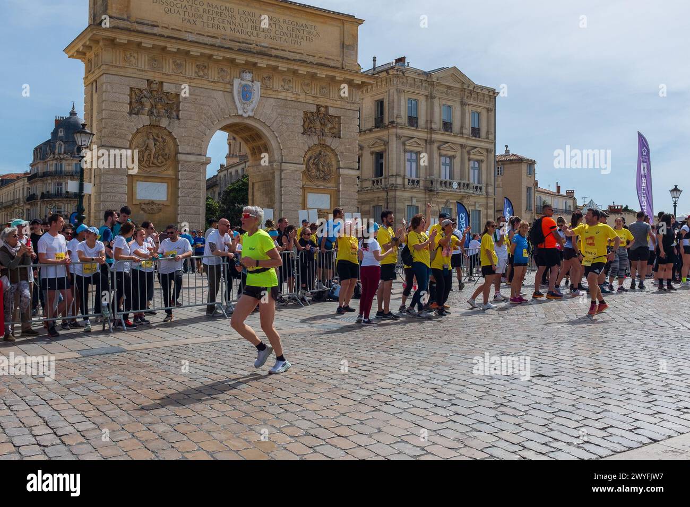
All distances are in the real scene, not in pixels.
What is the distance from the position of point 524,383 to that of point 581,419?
1.24m

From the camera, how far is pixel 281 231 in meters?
14.7

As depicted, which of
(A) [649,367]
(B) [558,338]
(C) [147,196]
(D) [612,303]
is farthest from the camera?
(C) [147,196]

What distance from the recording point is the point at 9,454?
4320mm

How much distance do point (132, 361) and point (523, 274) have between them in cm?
930

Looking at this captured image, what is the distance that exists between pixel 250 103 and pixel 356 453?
24724mm

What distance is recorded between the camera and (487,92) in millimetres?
52594

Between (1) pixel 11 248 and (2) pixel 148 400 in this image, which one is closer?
(2) pixel 148 400

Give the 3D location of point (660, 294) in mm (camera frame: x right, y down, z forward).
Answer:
(8224, 1074, 16438)

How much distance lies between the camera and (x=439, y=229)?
40.3 ft

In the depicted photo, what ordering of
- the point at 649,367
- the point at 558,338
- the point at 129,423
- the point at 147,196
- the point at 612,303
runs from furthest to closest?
the point at 147,196 > the point at 612,303 > the point at 558,338 > the point at 649,367 > the point at 129,423

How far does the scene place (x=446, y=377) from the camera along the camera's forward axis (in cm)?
657

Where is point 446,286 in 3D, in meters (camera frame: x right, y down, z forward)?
(1.97, 0.64, 12.20)

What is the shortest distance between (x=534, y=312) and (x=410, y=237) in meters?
3.15

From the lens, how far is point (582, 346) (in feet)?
27.6

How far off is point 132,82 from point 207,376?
2063 cm

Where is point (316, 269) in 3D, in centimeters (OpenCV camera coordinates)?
(-67, 38, 1480)

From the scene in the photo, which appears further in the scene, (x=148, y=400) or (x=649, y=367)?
(x=649, y=367)

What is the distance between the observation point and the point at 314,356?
7.93 meters

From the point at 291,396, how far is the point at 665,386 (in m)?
3.64

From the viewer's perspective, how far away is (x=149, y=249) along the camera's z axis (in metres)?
11.8

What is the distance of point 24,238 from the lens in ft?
32.9

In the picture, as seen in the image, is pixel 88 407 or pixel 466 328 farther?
pixel 466 328
